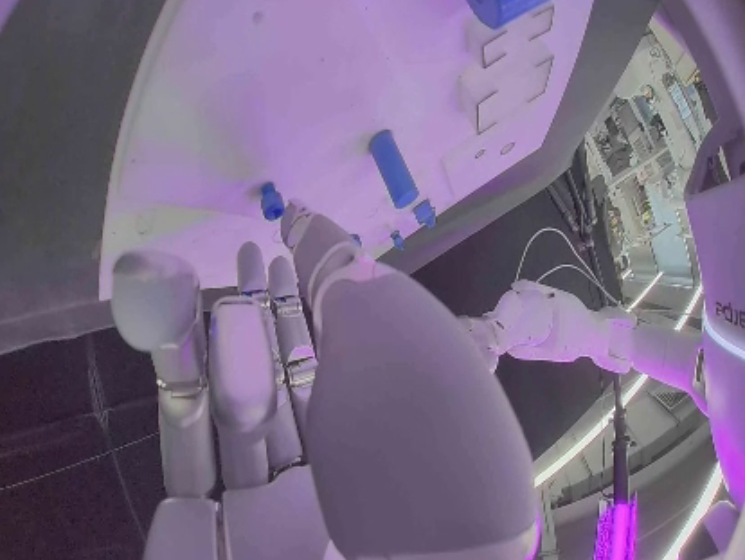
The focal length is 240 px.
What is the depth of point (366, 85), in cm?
11.1
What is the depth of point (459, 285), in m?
0.726
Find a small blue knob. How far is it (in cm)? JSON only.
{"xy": [270, 200], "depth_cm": 13.1}
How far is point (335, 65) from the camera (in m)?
0.094
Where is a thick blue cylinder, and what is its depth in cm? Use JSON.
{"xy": [400, 182], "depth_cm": 12.8}
